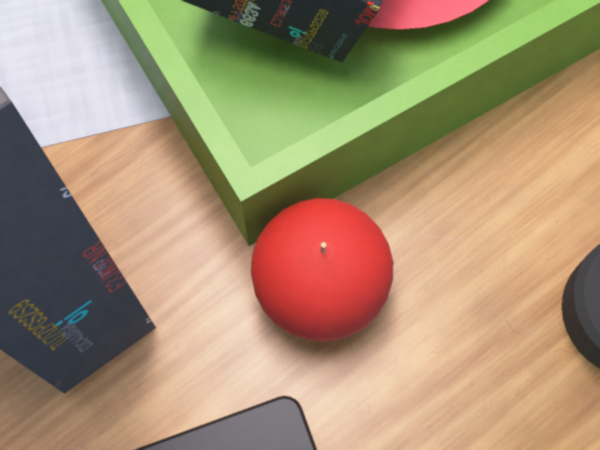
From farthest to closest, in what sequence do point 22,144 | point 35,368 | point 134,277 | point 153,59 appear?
1. point 134,277
2. point 153,59
3. point 35,368
4. point 22,144

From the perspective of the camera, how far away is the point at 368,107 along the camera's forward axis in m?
0.512

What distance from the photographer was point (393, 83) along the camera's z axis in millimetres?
595

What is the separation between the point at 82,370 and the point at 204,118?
14.4 centimetres

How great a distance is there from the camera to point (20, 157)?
1.008ft

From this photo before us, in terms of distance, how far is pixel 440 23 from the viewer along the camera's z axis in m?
0.607

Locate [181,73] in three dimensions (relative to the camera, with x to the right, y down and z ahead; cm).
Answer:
(-6.0, -7.6, 51.8)

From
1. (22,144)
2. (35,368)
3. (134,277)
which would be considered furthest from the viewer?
(134,277)

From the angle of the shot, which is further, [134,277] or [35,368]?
[134,277]

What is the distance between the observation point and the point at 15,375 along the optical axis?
21.52 inches

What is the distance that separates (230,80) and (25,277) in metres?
0.245

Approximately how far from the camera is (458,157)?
0.584 meters

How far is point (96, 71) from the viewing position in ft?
1.969

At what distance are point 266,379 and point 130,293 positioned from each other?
104 millimetres

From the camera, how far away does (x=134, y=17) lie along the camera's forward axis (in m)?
0.528

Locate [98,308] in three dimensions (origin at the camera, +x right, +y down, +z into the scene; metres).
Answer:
(-0.091, 0.038, 0.466)

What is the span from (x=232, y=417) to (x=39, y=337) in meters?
0.124

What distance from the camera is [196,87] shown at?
1.692ft

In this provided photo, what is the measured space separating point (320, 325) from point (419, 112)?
4.75 inches

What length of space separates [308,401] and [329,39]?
0.193m

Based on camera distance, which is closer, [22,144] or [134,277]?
[22,144]

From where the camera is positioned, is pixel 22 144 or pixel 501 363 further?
pixel 501 363

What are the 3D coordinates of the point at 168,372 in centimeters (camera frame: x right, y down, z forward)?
(-7.0, 7.8, 54.7)
